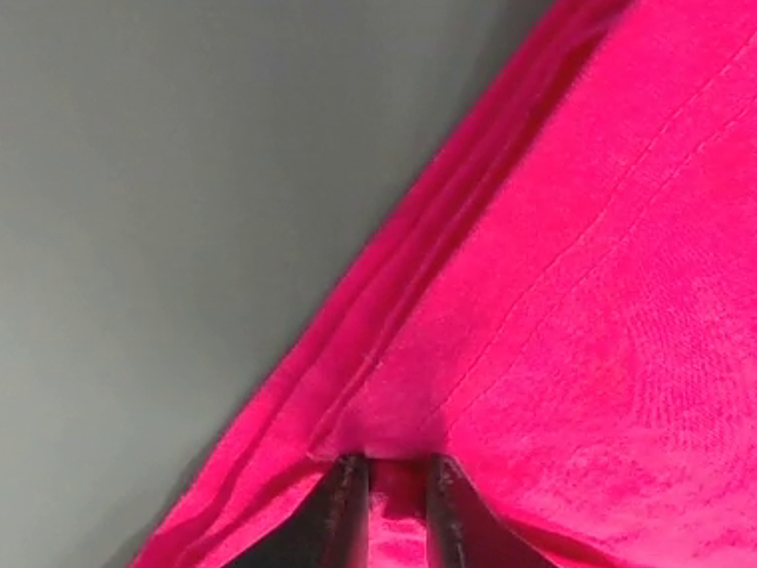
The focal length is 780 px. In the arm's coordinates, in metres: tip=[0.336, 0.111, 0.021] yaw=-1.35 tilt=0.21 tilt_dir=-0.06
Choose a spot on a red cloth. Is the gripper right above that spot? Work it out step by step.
Red cloth: at (692, 291)
Where the gripper would land: (395, 474)
Error right in the picture: about 0.048 m
Error up in the picture: about 0.040 m
Picture right, in the arm's axes = (cos(yaw), sin(yaw)) = (cos(-1.35), sin(-1.35)) = (0.219, -0.976)
Picture up, in the arm's axes = (-sin(yaw), cos(yaw)) = (0.976, 0.219)
Move = error right * picture right + error up * picture up = 0.048 * (0.219, -0.976) + 0.040 * (0.976, 0.219) = (0.050, -0.038) m
New position = tip + move = (0.336, 0.111) + (0.050, -0.038) = (0.386, 0.073) m
Length of the move = sqrt(0.050^2 + (-0.038)^2) = 0.063 m
Lined up (within 0.02 m)? 0.063 >= 0.02, so no
